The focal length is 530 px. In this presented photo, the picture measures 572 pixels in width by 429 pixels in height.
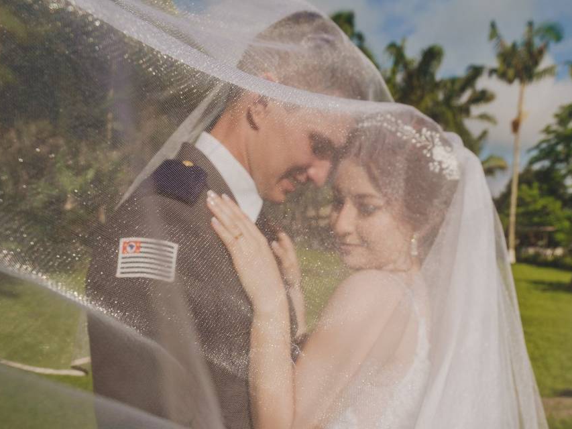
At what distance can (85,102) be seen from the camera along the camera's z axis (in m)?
1.34

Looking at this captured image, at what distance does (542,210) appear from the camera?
34.7 metres

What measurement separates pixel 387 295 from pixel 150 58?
1.03 metres

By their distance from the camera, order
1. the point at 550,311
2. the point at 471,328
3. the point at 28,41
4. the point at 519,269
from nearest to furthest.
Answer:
the point at 28,41, the point at 471,328, the point at 550,311, the point at 519,269

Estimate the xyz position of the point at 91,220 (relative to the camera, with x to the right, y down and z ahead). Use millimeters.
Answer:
(-478, 14, 1307)

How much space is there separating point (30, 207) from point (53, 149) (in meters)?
0.16

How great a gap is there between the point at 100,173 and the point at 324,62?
0.86 m

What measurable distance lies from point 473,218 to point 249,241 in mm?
1009

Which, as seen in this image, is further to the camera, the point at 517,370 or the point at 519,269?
the point at 519,269

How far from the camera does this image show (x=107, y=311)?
1325 millimetres

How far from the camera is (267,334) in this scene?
141cm

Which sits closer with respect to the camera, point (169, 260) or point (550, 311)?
point (169, 260)

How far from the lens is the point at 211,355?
54.6 inches

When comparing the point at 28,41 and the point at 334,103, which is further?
the point at 334,103

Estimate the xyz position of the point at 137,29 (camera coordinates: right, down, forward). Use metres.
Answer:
(-0.39, -0.48, 1.38)

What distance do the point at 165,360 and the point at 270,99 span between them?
769 millimetres

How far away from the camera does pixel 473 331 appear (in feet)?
6.01

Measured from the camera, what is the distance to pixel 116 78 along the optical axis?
4.48ft

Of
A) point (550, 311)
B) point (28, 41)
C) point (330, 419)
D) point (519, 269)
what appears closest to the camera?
point (28, 41)

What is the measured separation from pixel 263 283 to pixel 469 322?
845 millimetres

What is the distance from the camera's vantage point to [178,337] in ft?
4.49

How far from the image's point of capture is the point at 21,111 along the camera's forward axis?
49.9 inches

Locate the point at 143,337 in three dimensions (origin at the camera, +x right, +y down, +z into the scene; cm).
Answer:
(-36, 31, 134)
